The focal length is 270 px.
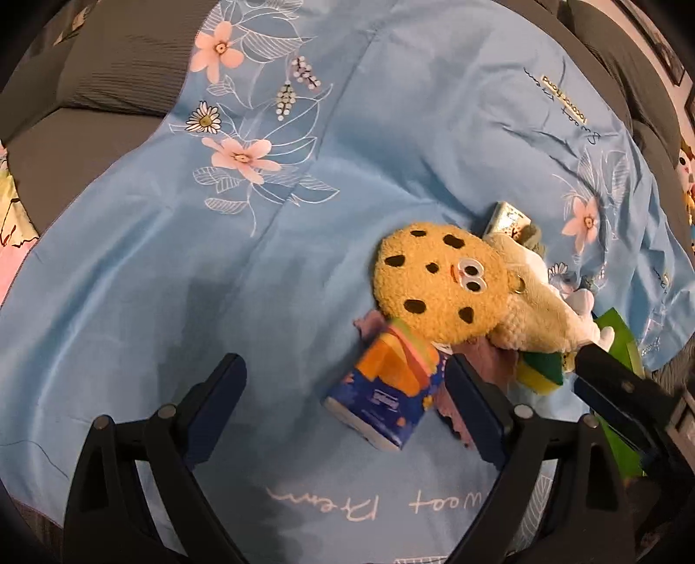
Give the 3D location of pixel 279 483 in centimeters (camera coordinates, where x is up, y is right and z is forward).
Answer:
(-10.4, -3.6, 10.7)

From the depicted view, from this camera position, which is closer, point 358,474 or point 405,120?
point 358,474

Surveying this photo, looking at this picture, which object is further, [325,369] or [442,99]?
[442,99]

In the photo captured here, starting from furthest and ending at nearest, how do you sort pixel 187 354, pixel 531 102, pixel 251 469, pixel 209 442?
pixel 531 102
pixel 187 354
pixel 251 469
pixel 209 442

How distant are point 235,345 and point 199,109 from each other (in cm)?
32.0

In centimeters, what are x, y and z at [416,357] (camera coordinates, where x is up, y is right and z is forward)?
(-4.4, 4.1, 15.3)

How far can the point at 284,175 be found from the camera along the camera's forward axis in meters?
0.284

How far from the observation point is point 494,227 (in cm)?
30.1

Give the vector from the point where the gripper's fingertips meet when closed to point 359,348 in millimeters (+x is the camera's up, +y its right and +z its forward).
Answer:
(-8, 8, 46)

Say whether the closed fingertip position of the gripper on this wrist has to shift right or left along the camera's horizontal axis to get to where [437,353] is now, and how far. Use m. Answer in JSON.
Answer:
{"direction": "right", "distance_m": 0.058}

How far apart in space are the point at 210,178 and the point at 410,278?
216mm

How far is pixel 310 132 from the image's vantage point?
30.5 cm

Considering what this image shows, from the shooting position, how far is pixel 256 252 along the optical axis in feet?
0.646

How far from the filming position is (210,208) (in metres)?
0.210

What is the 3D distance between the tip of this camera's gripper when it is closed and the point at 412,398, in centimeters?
4.7

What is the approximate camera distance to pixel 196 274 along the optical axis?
0.169m

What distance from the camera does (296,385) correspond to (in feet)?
0.481

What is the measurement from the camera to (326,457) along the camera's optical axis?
125mm

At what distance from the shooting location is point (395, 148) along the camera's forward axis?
11.61 inches

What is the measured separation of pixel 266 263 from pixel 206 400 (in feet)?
0.435

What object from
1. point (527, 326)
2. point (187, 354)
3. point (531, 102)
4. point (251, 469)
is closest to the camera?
point (251, 469)

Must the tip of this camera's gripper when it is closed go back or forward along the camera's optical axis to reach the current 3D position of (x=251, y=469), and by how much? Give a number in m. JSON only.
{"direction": "back", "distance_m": 0.023}

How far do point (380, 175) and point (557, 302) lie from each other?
258mm

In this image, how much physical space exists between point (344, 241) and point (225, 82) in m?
0.273

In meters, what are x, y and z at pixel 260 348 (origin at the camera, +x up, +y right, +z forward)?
(-0.039, -0.054, 0.153)

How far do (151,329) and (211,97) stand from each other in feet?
0.998

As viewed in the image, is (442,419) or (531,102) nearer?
(442,419)
